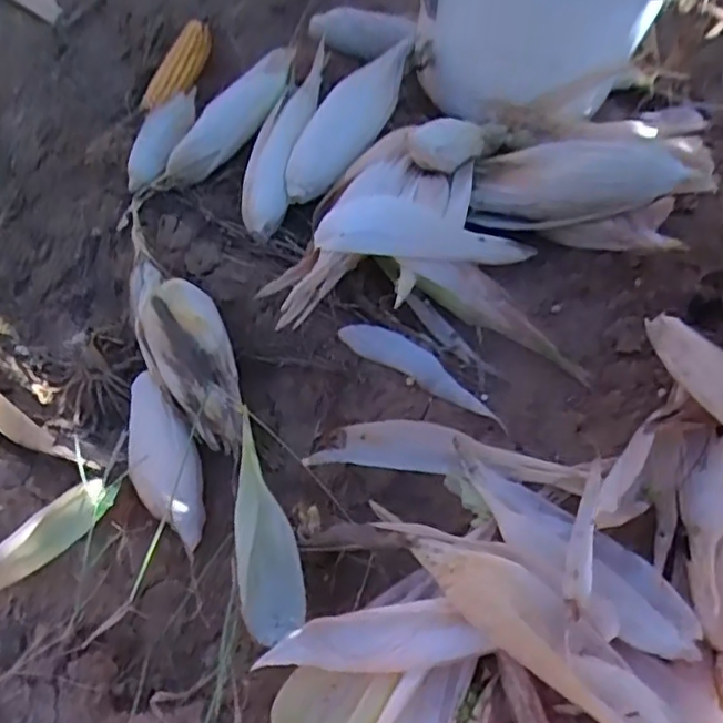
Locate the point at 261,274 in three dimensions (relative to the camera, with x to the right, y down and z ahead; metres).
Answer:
(-0.099, -0.086, 0.678)

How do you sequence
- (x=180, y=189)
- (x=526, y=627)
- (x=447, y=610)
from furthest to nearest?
(x=180, y=189) > (x=447, y=610) > (x=526, y=627)

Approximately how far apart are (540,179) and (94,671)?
0.58 meters

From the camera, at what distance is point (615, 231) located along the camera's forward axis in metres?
0.65

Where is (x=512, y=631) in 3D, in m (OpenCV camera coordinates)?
(0.103, 0.184, 0.467)

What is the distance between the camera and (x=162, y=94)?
79.4 cm

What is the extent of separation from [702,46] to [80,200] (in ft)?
2.84

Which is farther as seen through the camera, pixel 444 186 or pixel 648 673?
pixel 444 186

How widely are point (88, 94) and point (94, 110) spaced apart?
42 mm

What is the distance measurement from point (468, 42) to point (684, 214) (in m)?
0.34

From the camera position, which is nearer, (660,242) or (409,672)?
(409,672)

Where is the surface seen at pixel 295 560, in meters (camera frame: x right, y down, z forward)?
(-0.055, 0.167, 0.577)

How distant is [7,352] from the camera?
0.72 m

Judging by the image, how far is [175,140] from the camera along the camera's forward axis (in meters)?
0.77

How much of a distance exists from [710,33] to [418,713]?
0.95 metres

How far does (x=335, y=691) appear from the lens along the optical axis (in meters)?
0.54

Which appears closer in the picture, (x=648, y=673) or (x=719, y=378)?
(x=648, y=673)

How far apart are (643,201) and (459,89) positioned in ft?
0.75

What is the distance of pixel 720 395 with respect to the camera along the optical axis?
551mm

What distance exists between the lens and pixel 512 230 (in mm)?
680

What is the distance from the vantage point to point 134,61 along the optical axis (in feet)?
2.86

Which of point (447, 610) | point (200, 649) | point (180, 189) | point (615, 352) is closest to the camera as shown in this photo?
point (447, 610)

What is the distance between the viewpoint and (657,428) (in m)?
0.59
